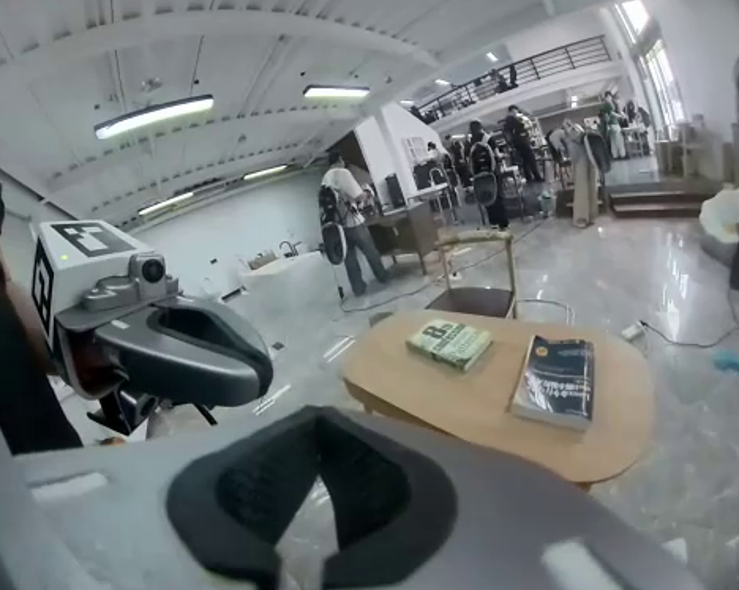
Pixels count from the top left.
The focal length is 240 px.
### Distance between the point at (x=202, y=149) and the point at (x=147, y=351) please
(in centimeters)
Approx. 473.6 cm.

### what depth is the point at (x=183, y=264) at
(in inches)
Approx. 180.1 in.

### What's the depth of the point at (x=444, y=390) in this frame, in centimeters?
Approx. 67.5 cm.

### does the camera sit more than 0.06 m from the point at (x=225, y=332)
Yes.

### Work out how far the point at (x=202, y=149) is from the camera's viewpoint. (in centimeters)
Approx. 304.2 cm.

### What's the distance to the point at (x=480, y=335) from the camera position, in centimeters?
Approx. 78.7 cm.

